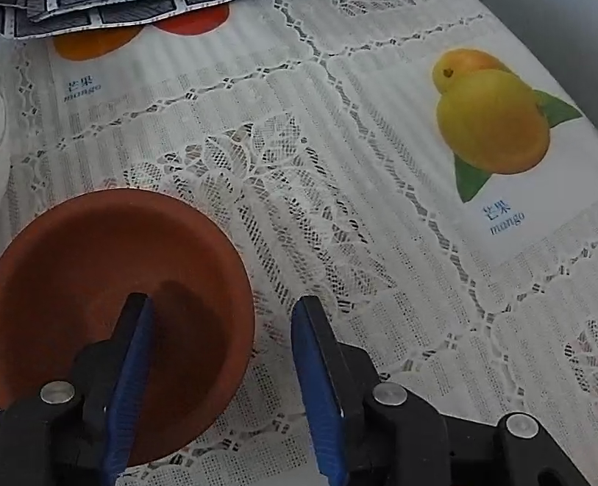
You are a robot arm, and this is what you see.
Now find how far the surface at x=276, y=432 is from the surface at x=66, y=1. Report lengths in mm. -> I get 187 millimetres.
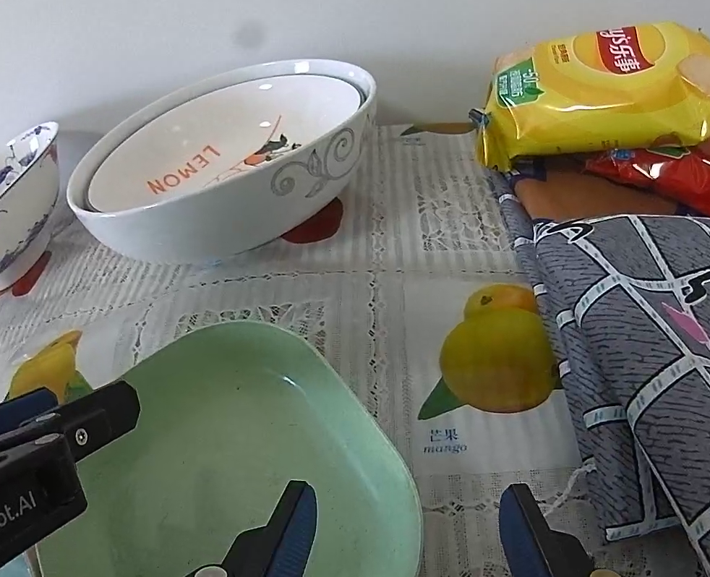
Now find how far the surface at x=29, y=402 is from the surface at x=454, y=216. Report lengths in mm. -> I get 240 millimetres.
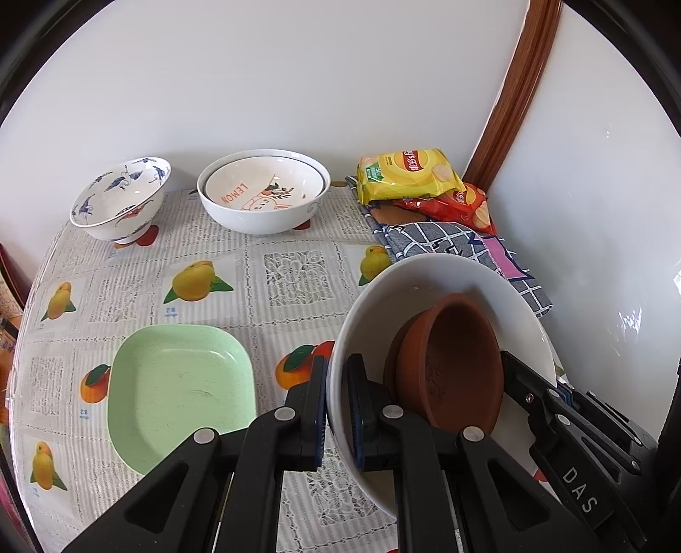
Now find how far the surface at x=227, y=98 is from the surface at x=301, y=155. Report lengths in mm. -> I get 172 millimetres.
